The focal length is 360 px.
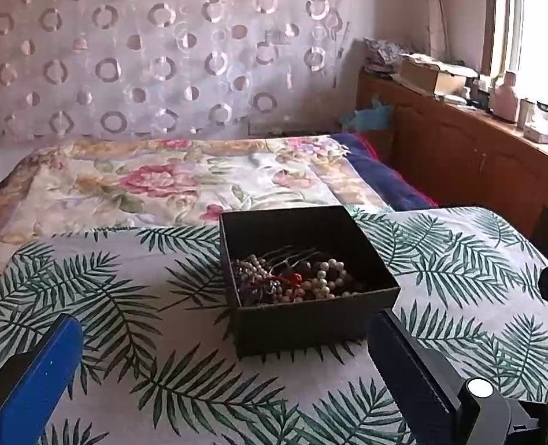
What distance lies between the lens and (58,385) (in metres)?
0.080

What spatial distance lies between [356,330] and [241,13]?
6.586 feet

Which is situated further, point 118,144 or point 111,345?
point 118,144

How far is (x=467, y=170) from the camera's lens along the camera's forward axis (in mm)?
1469

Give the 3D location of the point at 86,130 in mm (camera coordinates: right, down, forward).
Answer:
(-1103, -554, 1861)

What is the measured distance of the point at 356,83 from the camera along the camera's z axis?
2.210 m

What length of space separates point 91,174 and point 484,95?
1925 millimetres

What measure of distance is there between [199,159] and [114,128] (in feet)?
3.116

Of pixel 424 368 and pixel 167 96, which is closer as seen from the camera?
pixel 424 368

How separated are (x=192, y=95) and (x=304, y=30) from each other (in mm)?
794

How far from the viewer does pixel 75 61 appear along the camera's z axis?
1635 millimetres

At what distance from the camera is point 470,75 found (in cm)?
160.9

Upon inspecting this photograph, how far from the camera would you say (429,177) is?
1734 millimetres

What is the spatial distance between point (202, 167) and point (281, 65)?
1.118m

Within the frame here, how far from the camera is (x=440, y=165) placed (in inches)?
64.85

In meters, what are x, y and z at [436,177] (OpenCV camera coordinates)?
(0.840, -0.224, 1.682)

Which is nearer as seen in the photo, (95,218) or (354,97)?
(95,218)

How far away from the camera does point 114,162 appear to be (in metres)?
1.218

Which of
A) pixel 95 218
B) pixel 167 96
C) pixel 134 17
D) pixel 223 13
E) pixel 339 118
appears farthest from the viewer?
pixel 339 118

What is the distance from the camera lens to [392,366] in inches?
3.74

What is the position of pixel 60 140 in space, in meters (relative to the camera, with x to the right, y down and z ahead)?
(-1.276, -0.499, 1.834)

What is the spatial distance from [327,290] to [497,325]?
0.192 m

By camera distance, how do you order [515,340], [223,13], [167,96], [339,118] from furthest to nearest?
[339,118], [167,96], [223,13], [515,340]
